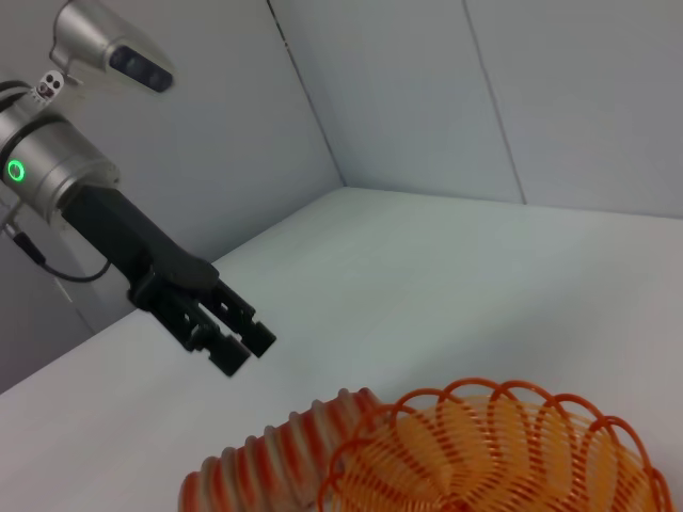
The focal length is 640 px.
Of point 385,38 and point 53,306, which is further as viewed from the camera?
point 53,306

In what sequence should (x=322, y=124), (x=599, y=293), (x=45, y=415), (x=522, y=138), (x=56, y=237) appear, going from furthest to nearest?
(x=322, y=124) → (x=56, y=237) → (x=45, y=415) → (x=522, y=138) → (x=599, y=293)

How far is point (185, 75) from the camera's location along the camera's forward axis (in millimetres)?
932

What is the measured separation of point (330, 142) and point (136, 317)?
40.5cm

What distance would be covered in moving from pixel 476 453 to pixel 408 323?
207 mm

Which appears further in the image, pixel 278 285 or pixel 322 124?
pixel 322 124

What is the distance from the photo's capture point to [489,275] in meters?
0.608

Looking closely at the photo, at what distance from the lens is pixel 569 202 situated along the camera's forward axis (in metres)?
0.652

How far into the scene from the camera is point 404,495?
0.396 metres

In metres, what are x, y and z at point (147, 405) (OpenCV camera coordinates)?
(-0.204, 0.151, 0.663)

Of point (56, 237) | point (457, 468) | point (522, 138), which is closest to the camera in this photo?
point (457, 468)

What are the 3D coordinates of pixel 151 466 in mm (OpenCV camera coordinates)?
(-170, 180, 560)

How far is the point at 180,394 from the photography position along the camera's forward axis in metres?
0.655

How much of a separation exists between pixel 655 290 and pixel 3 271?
0.840 meters

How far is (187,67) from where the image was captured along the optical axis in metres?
0.931

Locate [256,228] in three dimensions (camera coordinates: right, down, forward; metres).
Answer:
(-0.148, -0.047, 1.038)

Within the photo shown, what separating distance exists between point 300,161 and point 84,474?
60.2cm

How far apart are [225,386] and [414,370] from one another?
0.207 metres

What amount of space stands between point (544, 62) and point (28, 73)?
0.635m

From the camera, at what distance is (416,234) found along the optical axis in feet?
2.527

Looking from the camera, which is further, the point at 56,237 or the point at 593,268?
the point at 56,237

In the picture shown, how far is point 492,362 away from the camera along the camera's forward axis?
490 millimetres

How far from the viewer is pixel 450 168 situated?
2.603ft
